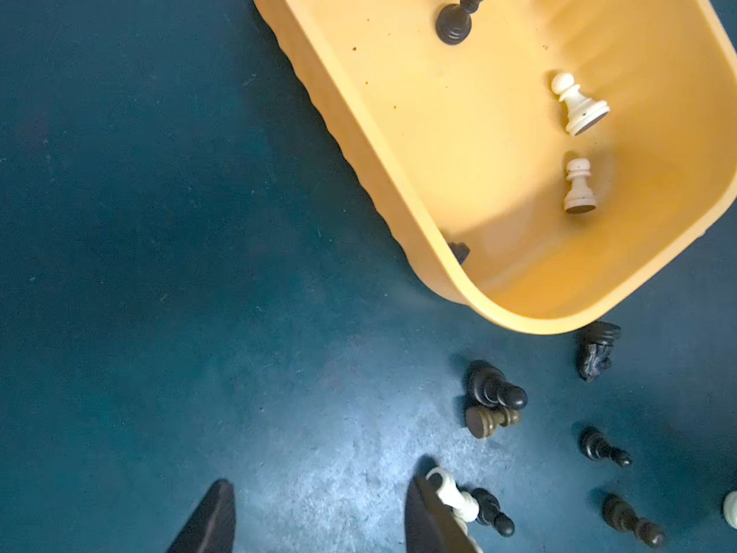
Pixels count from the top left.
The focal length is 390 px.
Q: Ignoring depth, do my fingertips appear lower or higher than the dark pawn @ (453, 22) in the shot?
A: Lower.
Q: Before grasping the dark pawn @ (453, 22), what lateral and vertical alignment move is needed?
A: Right by 72 mm, then up by 112 mm.
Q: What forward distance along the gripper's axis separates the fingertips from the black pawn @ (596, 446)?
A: Approximately 95 mm.
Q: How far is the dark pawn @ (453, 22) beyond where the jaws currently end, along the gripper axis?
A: Approximately 184 mm.
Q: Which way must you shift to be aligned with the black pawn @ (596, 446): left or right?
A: Right.
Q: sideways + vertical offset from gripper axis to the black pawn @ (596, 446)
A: Right by 156 mm, then down by 85 mm.
